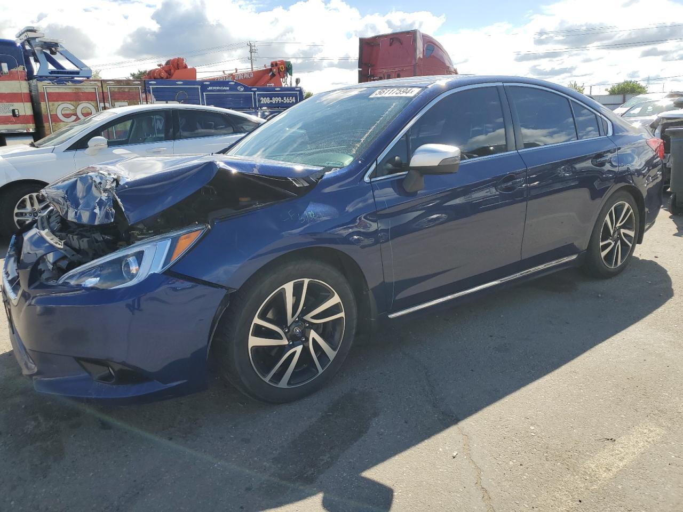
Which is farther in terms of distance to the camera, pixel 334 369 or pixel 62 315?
pixel 334 369

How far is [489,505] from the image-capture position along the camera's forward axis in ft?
7.22

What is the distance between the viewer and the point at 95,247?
9.29ft

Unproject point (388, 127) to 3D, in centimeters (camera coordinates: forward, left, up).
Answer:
(319, -28, 75)

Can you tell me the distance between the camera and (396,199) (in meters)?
3.07

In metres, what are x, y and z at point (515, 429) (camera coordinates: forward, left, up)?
(2.69, -0.86, -0.86)

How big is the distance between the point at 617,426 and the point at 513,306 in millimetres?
1630

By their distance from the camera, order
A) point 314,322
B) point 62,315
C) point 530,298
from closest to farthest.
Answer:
point 62,315, point 314,322, point 530,298

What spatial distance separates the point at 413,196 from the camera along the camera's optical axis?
123 inches

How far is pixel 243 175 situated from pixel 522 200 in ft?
6.45

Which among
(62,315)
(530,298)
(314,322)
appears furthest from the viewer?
(530,298)

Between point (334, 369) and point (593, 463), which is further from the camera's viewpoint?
point (334, 369)

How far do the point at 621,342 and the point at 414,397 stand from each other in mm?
1601

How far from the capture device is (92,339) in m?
2.38

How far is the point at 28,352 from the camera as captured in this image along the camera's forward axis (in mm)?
2572

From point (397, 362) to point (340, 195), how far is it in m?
1.16

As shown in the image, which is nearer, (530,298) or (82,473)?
(82,473)

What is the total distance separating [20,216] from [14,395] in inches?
167

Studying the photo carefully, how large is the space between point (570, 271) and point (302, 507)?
373cm

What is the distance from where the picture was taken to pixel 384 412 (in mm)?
2848

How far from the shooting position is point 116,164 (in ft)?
10.8

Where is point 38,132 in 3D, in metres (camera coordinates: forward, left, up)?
(10.77, 5.99, 2.44)

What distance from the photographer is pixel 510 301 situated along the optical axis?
4.39m
